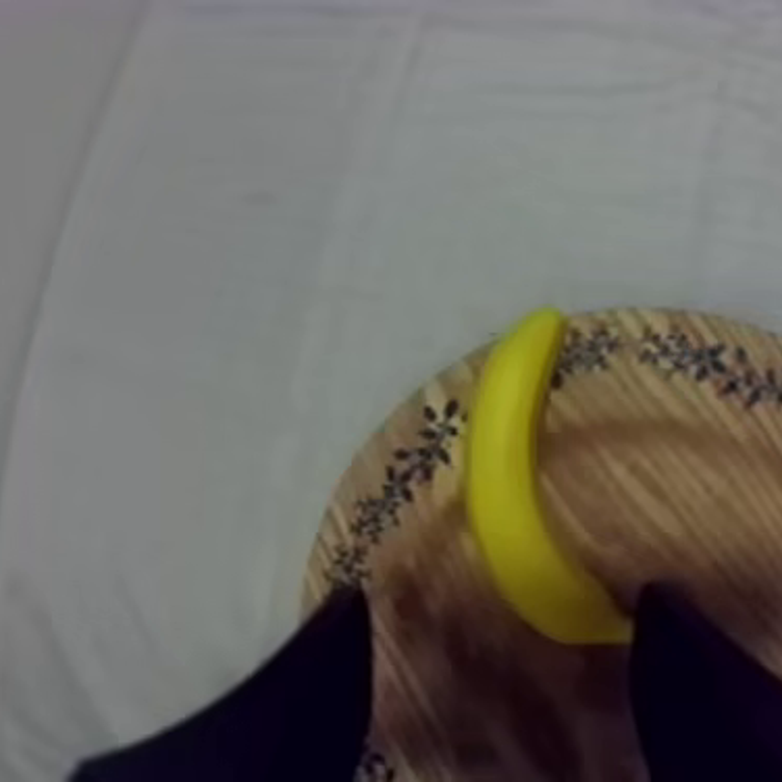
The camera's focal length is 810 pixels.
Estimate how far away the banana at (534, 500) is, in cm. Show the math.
Actual size: about 13.9 cm
Edges: (499, 340), (565, 643)
Apparent size = sqrt((565 - 499)^2 + (643 - 340)^2) = 310 px
Distance from the camera = focal length * actual size / apparent size = 810 * 13.9 / 310 = 36.3 cm
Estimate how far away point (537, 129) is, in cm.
39.9
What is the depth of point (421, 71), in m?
0.42
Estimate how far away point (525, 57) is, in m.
0.41
